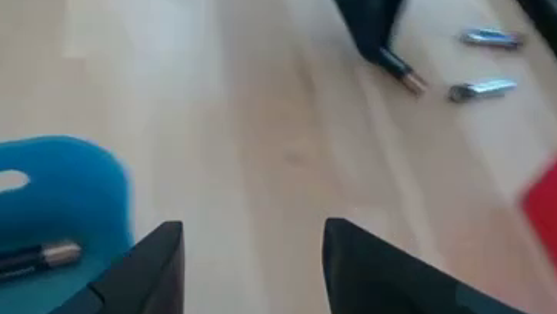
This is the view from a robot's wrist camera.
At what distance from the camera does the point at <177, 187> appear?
I'd say 0.245 metres.
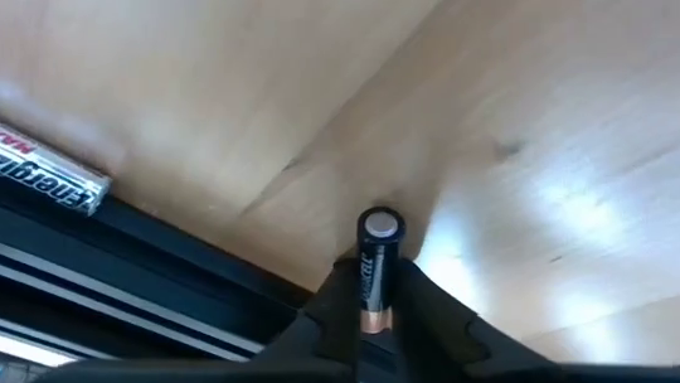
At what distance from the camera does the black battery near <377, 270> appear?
I'd say 0.088 metres.
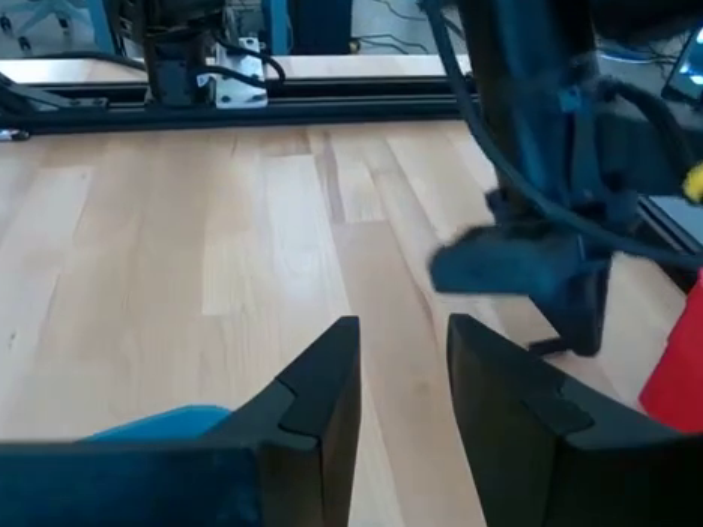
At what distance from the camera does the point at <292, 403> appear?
I'd say 0.066 metres.
